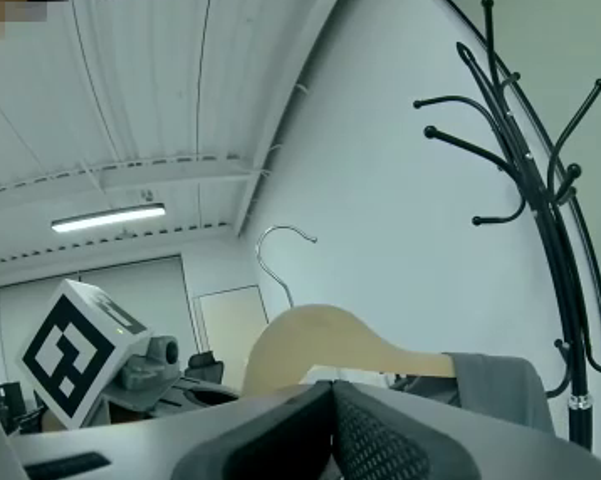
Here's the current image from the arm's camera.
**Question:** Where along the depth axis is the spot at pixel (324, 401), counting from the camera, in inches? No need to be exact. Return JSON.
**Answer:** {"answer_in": 4}

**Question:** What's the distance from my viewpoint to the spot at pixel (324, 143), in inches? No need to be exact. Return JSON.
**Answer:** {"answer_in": 60}

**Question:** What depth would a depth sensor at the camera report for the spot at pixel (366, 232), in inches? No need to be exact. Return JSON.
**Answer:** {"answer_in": 50}

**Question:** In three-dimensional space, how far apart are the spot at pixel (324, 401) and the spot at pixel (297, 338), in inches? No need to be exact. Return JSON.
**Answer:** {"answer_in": 3}

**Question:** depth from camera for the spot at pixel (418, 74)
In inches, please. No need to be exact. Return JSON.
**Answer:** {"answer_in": 33}

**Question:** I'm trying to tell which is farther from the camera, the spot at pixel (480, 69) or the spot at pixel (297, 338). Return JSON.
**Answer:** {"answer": "spot at pixel (480, 69)"}

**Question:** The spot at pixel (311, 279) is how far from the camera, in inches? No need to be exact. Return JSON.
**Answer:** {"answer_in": 78}

